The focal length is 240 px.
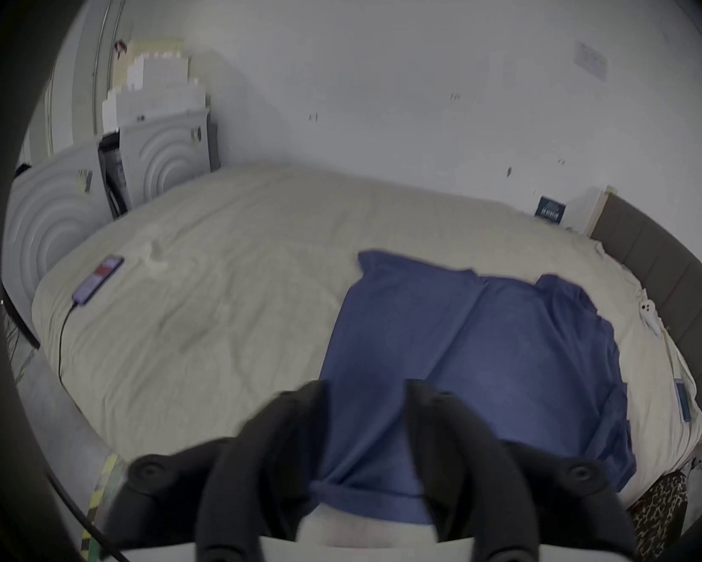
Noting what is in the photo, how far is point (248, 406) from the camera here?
0.243 metres

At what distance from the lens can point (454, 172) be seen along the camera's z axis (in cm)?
98.2

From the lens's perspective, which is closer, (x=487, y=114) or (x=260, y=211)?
(x=260, y=211)

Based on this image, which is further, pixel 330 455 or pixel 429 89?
pixel 429 89

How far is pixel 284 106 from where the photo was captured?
965mm

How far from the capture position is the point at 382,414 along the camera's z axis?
0.249 meters

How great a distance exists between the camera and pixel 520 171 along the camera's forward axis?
88.0 cm

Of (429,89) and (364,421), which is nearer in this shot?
(364,421)

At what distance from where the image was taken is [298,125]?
101.7 cm

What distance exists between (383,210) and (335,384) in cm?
55.1

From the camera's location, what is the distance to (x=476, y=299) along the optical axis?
408 millimetres

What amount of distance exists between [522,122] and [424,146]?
1.636ft

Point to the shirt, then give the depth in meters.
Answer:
(466, 348), 0.331 meters

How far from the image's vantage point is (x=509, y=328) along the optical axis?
36.1 centimetres

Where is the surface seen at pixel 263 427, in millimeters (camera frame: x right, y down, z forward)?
(-30, 48, 67)

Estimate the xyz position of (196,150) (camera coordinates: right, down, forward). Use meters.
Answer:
(-0.813, -0.664, 0.967)

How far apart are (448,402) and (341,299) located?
316 millimetres

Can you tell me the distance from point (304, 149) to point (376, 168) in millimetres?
377

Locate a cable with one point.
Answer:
[62, 337]
